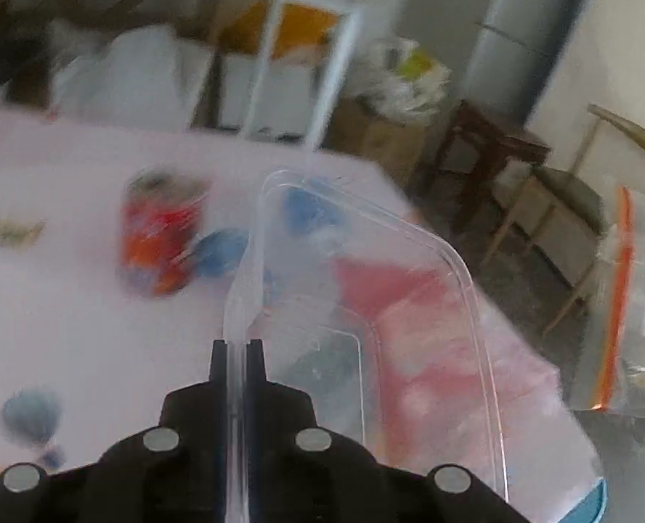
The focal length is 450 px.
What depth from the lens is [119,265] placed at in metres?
0.372

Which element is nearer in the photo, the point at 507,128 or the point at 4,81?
the point at 4,81

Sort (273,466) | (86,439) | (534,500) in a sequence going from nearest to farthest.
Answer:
(273,466), (86,439), (534,500)

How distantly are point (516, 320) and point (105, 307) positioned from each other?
53.38 inches

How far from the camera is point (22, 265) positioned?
12.87 inches

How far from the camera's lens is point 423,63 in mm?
1851

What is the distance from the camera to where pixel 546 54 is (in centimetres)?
176.3

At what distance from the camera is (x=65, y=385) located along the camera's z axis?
264 mm

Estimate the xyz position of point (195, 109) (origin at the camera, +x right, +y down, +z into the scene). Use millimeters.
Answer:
(-404, -502, 1357)

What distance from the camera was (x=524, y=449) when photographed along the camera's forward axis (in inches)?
14.20

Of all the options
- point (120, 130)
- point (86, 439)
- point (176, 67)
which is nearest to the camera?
point (86, 439)

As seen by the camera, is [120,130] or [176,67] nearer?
[120,130]

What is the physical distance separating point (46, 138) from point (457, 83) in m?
1.733

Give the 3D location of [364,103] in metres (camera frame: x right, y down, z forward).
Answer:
(0.173, -0.595, 1.621)

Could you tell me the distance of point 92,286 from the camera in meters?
0.342

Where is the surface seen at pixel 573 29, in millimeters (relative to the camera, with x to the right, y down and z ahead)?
(1209, -1017, 1608)

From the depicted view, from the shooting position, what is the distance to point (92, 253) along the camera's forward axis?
37.1 centimetres

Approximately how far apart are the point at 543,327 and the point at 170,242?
1429mm

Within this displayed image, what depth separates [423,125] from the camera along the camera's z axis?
165.2 centimetres

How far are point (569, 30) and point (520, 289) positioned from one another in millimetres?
1221

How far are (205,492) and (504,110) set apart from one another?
7.219 feet

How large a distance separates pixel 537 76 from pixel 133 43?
1757 mm

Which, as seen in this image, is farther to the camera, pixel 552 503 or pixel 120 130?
pixel 120 130
